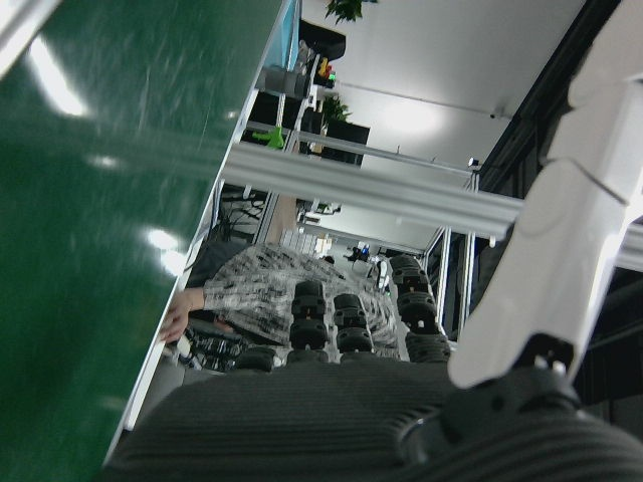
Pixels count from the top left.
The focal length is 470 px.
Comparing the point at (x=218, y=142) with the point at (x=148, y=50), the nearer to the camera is the point at (x=148, y=50).
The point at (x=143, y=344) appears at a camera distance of 326 mm.
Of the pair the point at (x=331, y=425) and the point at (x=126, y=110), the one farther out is the point at (x=126, y=110).
